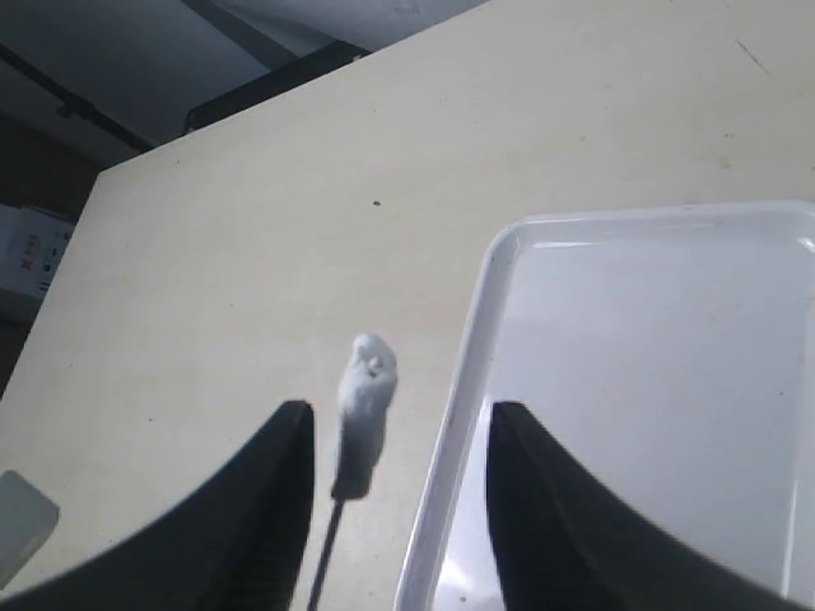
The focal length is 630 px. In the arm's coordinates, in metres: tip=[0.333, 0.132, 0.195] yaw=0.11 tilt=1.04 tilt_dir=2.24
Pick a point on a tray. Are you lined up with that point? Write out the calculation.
Tray: at (652, 331)
Going straight down, the gripper lands at: (734, 530)
Offset right in the picture ≈ -0.020 m
Offset up in the picture ≈ 0.096 m
Picture right, in the arm's axes = (cos(yaw), sin(yaw)) = (cos(0.11), sin(0.11)) = (0.994, 0.110)
Picture up, in the arm's axes = (-sin(yaw), cos(yaw)) = (-0.110, 0.994)
Move = offset right · picture right + offset up · picture up = -0.020 · (0.994, 0.110) + 0.096 · (-0.110, 0.994) = (-0.030, 0.093) m
Goal = tip + move = (0.333, 0.132) + (-0.030, 0.093) = (0.303, 0.225) m
Distance to move = √((-0.030)² + 0.093²) = 0.098 m
Lined up (within 0.02 m)? 0.098 ≥ 0.02, so no
